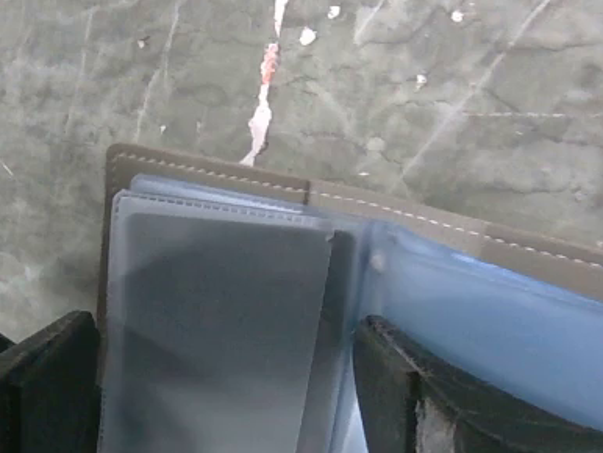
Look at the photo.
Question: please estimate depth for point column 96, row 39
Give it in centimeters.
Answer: 18.5cm

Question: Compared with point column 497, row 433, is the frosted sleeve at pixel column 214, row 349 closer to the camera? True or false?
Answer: False

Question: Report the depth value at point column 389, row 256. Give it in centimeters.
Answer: 14.9cm

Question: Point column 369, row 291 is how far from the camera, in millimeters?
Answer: 150mm

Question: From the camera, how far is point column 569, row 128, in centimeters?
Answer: 12.8cm

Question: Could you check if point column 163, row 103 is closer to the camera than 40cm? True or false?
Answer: True

